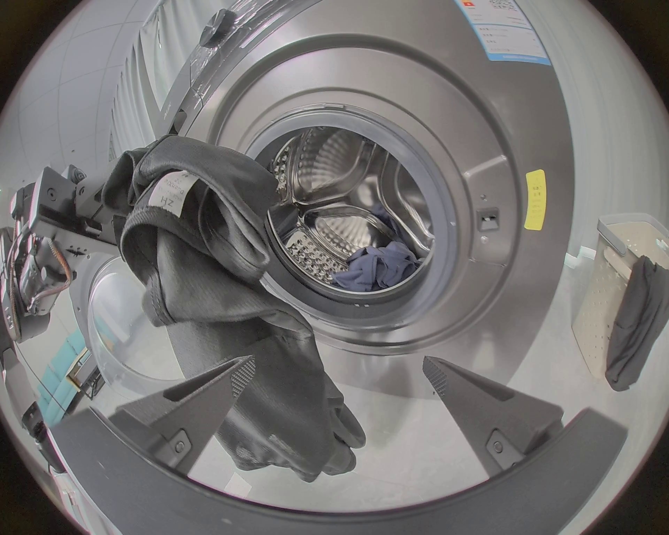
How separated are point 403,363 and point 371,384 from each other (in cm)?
17.0

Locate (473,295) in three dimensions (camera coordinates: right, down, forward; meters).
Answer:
(0.165, 0.034, 0.183)

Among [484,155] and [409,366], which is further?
[409,366]

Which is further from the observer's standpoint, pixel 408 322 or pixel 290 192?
pixel 290 192

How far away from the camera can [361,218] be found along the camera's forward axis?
0.51m

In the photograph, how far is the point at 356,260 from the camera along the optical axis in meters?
0.43

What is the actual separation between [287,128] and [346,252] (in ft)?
1.40

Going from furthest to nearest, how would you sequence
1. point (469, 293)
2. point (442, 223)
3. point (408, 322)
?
point (408, 322)
point (469, 293)
point (442, 223)

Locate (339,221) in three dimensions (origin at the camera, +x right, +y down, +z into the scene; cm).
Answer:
(1.3, -14.1, 54.9)

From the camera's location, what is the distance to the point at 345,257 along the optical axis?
556mm

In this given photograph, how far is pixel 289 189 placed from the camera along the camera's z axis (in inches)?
20.76

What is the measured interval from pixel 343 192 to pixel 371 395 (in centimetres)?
57.8

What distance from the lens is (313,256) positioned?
22.00 inches

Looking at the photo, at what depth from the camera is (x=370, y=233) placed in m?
0.52

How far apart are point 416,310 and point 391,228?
29.8 cm

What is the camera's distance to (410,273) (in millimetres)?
309

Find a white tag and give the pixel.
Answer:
[170, 193]

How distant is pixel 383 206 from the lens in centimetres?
44.6
